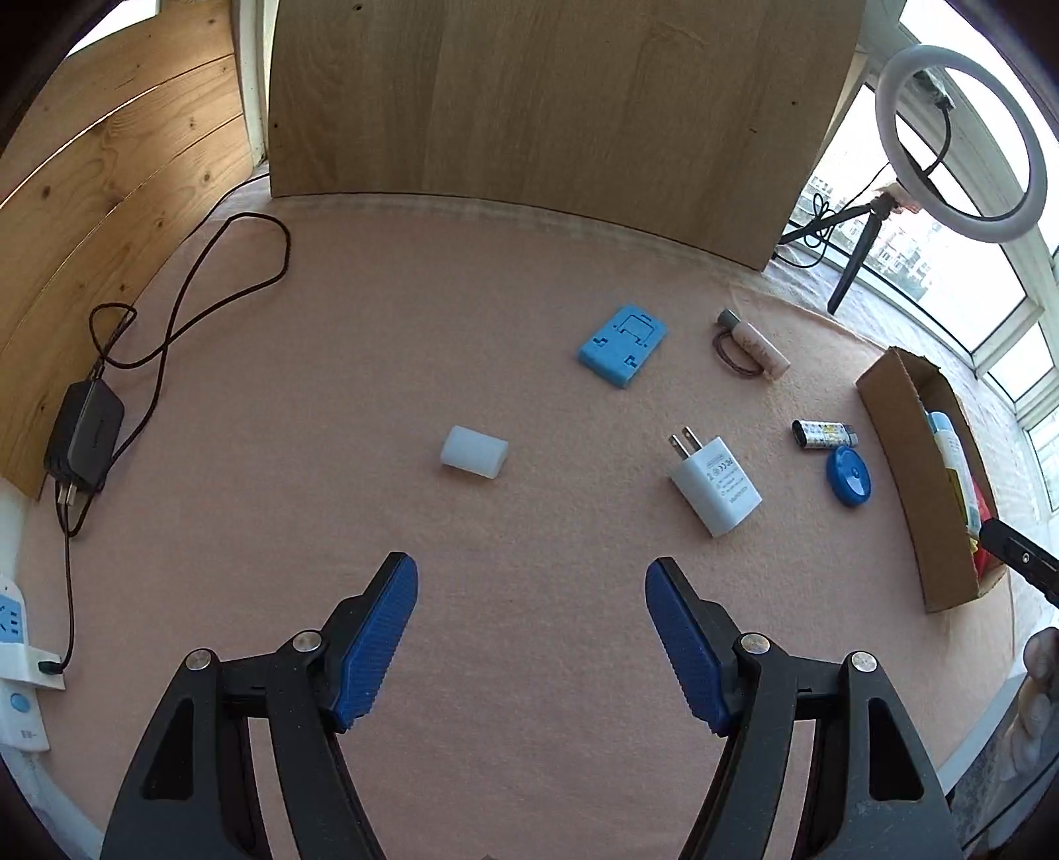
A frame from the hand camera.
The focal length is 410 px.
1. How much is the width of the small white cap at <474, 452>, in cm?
2 cm
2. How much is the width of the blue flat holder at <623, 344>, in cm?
4 cm
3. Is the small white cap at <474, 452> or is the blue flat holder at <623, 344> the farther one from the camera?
the blue flat holder
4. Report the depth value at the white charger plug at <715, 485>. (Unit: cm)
20 cm
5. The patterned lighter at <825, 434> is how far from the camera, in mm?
259 mm
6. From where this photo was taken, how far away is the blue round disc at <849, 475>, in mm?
242 mm
